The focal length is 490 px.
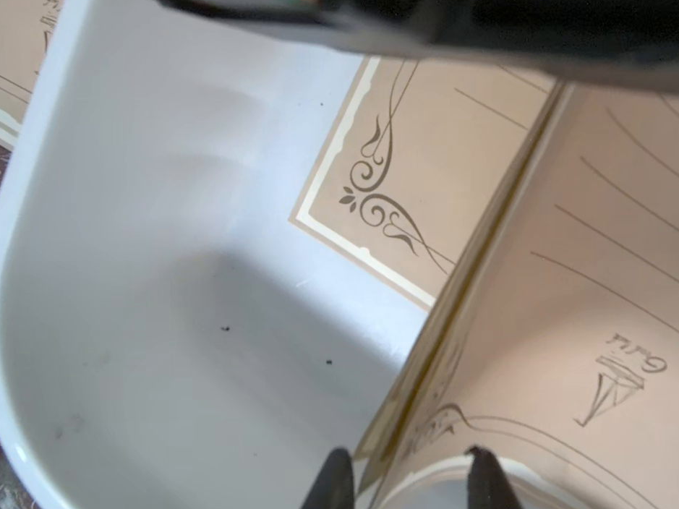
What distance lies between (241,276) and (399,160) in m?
0.074

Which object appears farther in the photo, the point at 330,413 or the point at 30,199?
the point at 330,413

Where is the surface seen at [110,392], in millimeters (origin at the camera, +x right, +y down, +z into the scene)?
(-63, 35, 154)

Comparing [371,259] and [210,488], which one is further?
[371,259]

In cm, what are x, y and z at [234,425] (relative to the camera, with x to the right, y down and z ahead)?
(-3.1, 4.8, 16.6)

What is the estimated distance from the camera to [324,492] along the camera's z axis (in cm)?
8.7

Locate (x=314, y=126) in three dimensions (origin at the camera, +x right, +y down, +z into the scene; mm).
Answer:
(-8, -43, 171)

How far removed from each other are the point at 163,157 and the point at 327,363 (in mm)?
85

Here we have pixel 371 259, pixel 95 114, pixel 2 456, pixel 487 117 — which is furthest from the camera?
pixel 2 456

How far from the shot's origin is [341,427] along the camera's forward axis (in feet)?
0.580

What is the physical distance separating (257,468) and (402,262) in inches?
2.85

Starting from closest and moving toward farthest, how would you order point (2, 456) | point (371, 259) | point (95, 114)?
point (95, 114) → point (371, 259) → point (2, 456)

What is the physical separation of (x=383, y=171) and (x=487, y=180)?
1.38 inches

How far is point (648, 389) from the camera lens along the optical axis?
139mm

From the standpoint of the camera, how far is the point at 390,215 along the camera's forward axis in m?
0.166

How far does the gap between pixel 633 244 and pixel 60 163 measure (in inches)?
6.18

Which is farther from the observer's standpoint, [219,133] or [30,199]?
[219,133]

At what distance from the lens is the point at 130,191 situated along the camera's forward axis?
14.9 cm

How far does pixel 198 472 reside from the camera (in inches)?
5.94

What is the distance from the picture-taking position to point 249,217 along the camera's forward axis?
18.5cm

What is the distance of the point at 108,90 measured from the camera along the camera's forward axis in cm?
12.7

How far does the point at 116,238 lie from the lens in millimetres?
152
